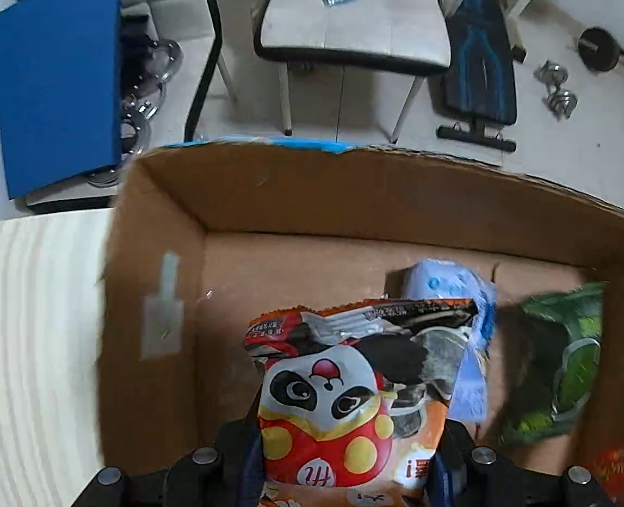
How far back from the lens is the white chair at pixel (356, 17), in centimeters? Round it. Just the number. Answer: 61
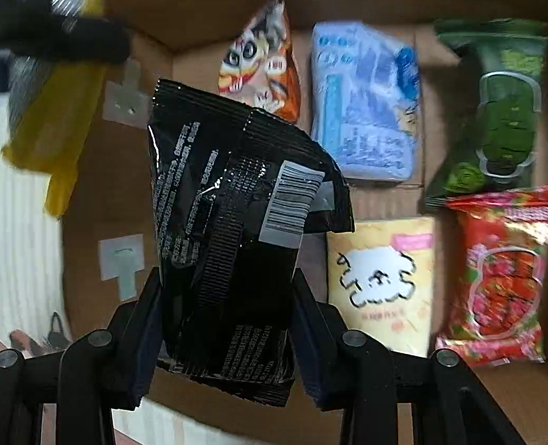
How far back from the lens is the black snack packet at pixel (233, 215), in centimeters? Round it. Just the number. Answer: 9
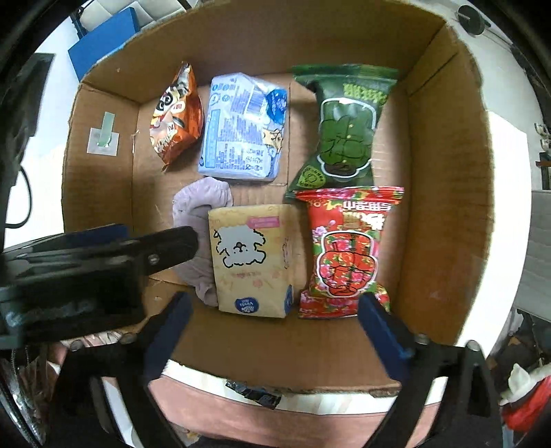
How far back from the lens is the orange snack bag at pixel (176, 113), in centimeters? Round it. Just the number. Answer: 14
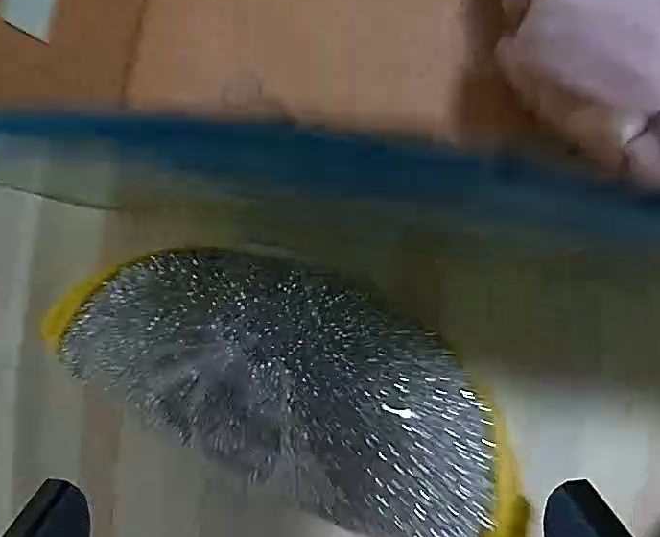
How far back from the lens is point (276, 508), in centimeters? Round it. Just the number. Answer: 15
